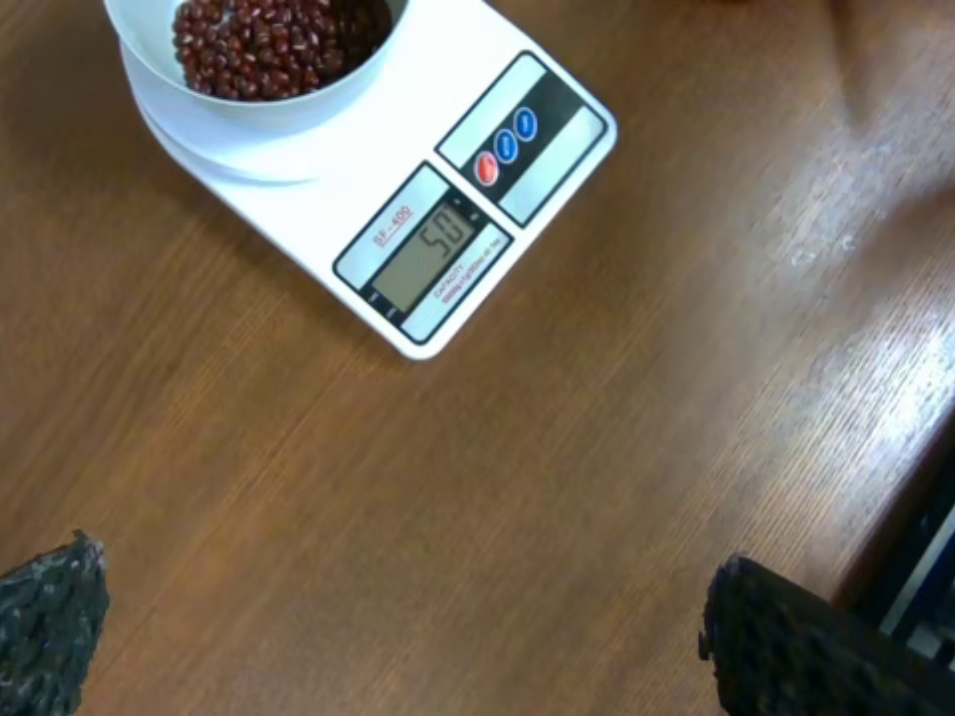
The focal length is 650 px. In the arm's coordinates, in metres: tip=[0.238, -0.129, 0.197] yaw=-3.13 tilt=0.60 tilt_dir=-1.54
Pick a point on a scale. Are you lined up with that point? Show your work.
Scale: pixel (404, 197)
Where the gripper would land if it went straight down: (417, 494)
Error right in the image ≈ -0.007 m
Error up in the image ≈ 0.135 m
Image right, in the arm's axes = (cos(yaw), sin(yaw)) = (cos(-3.13), sin(-3.13)) = (-1.000, -0.012)
Image up, in the arm's axes = (-sin(yaw), cos(yaw)) = (0.012, -1.000)
Move = error right × image right + error up × image up = -0.007 × (-1.000, -0.012) + 0.135 × (0.012, -1.000) = (0.009, -0.135) m
Target = tip + move = (0.238, -0.129) + (0.009, -0.135) = (0.247, -0.264) m
Distance to move = √(0.009² + (-0.135)²) = 0.135 m
Lined up (within 0.02 m)? 0.135 ≥ 0.02, so no
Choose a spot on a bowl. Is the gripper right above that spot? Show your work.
Bowl: pixel (148, 32)
Where the gripper would land if it went straight down: (417, 494)
Error right in the image ≈ -0.110 m
Error up in the image ≈ 0.184 m
Image right, in the arm's axes = (cos(yaw), sin(yaw)) = (cos(-3.13), sin(-3.13)) = (-1.000, -0.012)
Image up, in the arm's axes = (-sin(yaw), cos(yaw)) = (0.012, -1.000)
Move = error right × image right + error up × image up = -0.110 × (-1.000, -0.012) + 0.184 × (0.012, -1.000) = (0.112, -0.183) m
Target = tip + move = (0.238, -0.129) + (0.112, -0.183) = (0.350, -0.312) m
Distance to move = √(0.112² + (-0.183)²) = 0.215 m
Lined up (within 0.02 m)? 0.215 ≥ 0.02, so no
